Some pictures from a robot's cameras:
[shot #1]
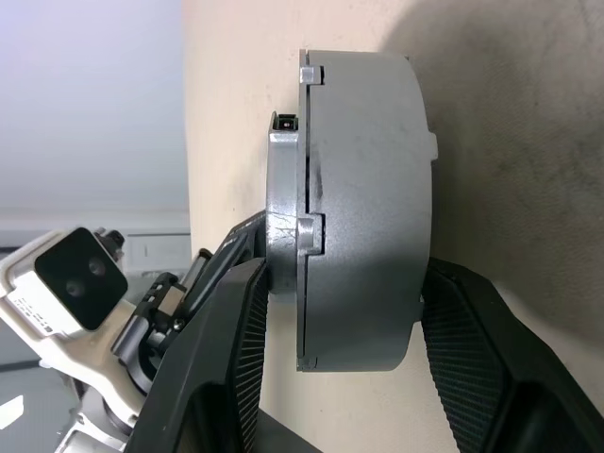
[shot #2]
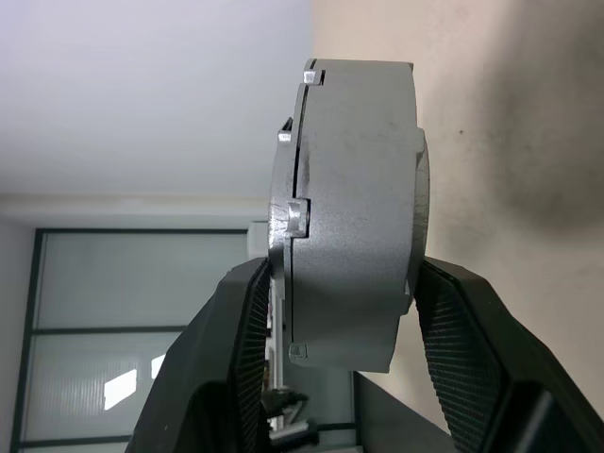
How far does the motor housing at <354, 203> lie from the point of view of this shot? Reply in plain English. Around 3 inches.
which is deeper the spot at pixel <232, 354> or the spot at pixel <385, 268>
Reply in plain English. It's the spot at pixel <385, 268>.
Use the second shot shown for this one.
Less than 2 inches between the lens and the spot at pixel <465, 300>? no
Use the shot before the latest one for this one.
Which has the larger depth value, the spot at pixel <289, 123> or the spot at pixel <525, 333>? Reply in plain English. The spot at pixel <289, 123> is farther.
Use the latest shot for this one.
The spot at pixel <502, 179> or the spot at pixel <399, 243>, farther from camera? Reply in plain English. I think the spot at pixel <502, 179>.
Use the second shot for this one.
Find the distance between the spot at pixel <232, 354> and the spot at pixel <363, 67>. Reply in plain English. Around 3 inches, point to point.
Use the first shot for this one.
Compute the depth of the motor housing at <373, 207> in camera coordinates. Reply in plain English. Looks like 3 inches.
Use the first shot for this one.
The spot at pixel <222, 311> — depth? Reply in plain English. Estimated at 3 inches.
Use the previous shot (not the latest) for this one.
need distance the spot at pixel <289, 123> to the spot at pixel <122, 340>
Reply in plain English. Close to 5 inches.
